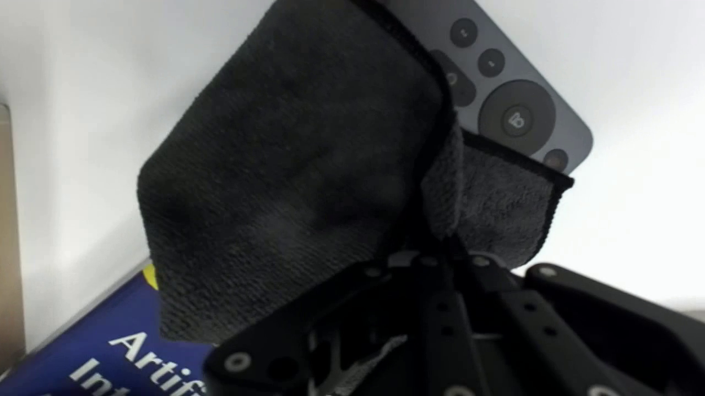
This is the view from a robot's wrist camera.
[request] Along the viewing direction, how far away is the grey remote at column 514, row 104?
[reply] About 20.0 centimetres.
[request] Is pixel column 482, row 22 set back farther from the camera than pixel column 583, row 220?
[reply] No
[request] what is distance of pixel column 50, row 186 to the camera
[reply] Around 20.5 centimetres.
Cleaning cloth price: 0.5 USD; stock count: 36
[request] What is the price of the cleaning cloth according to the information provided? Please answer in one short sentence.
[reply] The price of the cleaning cloth is 0.5 USD.
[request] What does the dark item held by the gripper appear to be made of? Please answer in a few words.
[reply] Soft, fuzzy fabric
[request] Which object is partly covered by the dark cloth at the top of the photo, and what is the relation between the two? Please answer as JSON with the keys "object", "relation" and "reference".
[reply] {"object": "remote control", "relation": "under", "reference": "dark cloth"}
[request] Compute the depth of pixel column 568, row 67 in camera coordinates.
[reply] Looks like 20.2 centimetres.
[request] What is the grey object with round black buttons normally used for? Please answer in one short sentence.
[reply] It is normally used to control an electronic device, such as a television, from a distance.
